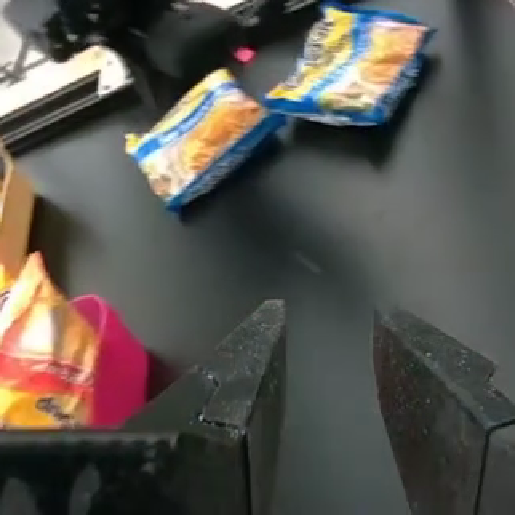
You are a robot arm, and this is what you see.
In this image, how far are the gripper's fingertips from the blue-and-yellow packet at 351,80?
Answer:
About 36.0 centimetres.
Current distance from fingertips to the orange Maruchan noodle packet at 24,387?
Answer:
Something like 22.2 centimetres.
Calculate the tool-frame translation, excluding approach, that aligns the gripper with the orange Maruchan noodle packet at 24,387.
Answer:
Move 14.4 centimetres left and 11.2 centimetres down.
